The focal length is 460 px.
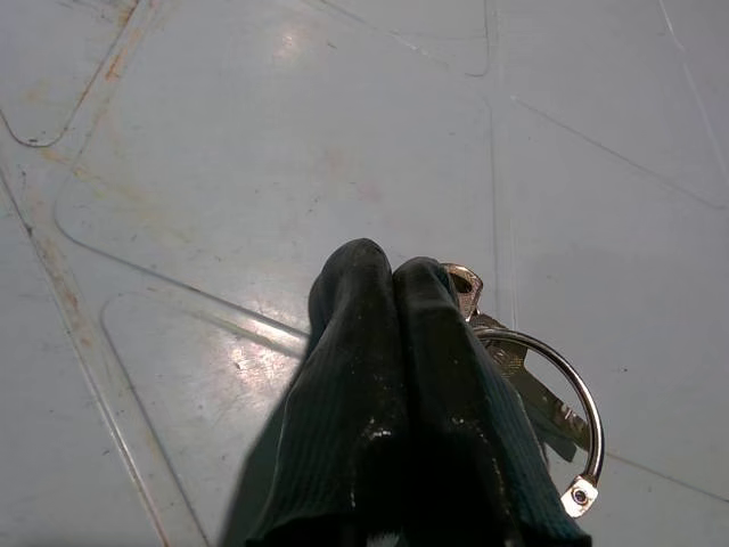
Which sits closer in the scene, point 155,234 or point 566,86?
point 155,234

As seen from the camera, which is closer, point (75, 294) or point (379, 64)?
point (75, 294)

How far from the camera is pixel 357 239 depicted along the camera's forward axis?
112 millimetres

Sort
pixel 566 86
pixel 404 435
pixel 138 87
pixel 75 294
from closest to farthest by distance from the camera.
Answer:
pixel 404 435
pixel 75 294
pixel 138 87
pixel 566 86

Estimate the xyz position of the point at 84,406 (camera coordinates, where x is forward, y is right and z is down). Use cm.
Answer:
(8.0, -4.8, 2.4)

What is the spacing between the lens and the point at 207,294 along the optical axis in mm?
98

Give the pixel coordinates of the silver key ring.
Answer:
[589, 401]

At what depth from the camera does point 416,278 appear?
3.47 inches

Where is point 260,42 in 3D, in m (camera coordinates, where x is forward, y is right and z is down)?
(0.134, -0.030, -0.065)

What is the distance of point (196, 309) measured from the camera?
0.314 ft

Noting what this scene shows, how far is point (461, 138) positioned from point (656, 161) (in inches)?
3.78

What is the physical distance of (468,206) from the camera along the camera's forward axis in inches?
5.47

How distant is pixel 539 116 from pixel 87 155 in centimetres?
14.7

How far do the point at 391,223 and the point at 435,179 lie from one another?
0.078 ft

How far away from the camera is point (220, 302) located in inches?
3.88

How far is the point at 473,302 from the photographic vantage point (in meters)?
0.119

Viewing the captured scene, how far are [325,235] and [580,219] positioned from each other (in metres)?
0.091

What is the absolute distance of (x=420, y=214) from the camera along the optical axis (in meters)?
0.132
